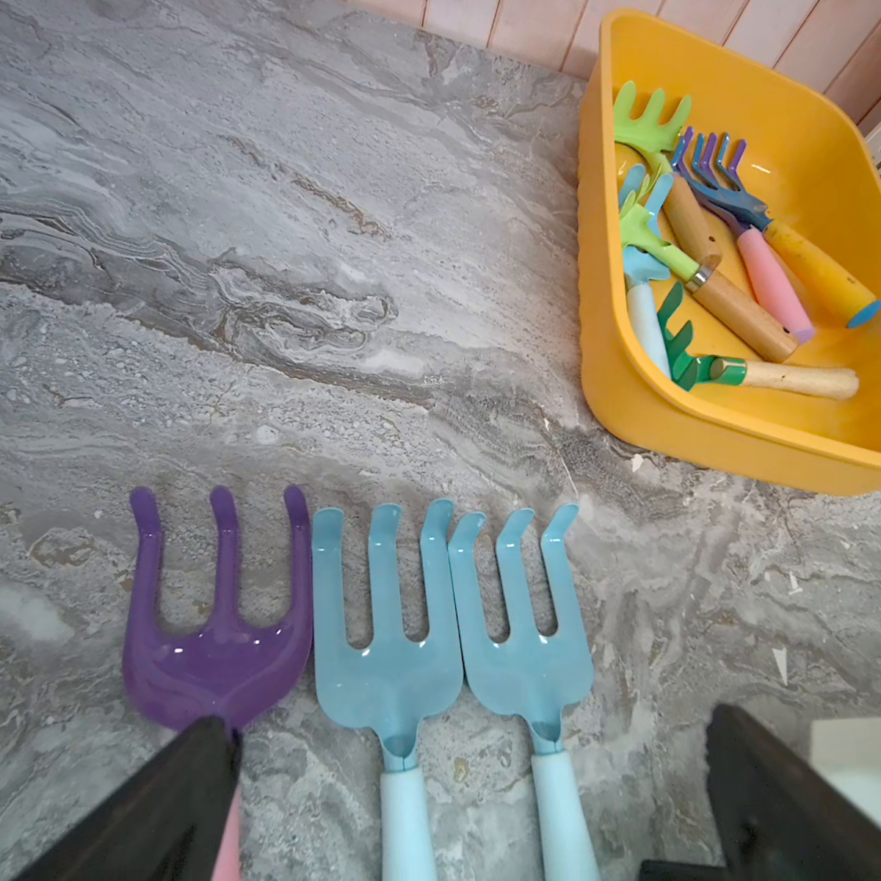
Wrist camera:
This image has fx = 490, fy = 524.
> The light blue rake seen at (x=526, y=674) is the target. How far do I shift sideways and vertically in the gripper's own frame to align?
27mm to the right, 103mm down
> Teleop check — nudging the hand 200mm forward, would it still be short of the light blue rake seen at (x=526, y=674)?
no
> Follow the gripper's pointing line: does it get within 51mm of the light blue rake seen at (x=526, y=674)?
no
